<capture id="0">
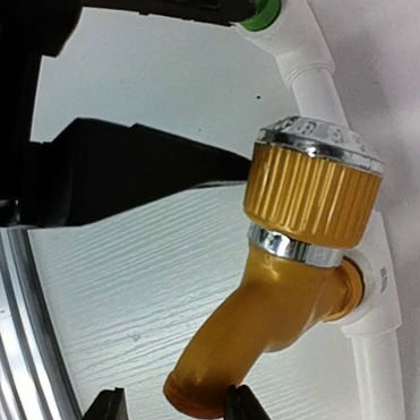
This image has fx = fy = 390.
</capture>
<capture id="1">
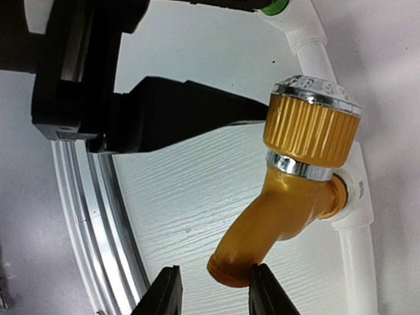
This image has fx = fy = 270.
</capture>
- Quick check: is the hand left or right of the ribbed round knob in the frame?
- left
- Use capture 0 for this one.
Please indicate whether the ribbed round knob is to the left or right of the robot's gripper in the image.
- right
